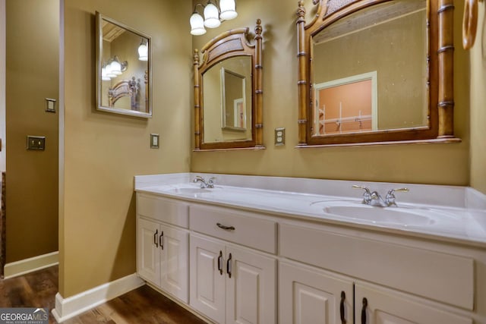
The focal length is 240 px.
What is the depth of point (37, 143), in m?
2.180
